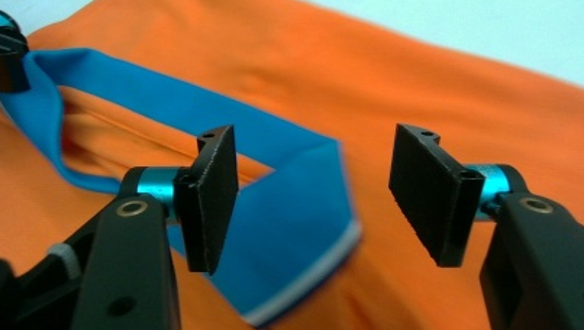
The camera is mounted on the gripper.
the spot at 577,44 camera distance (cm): 18.8
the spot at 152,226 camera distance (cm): 6.4
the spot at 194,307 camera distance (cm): 13.8
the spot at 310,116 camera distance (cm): 18.3
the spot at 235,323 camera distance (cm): 13.4
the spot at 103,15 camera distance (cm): 27.6
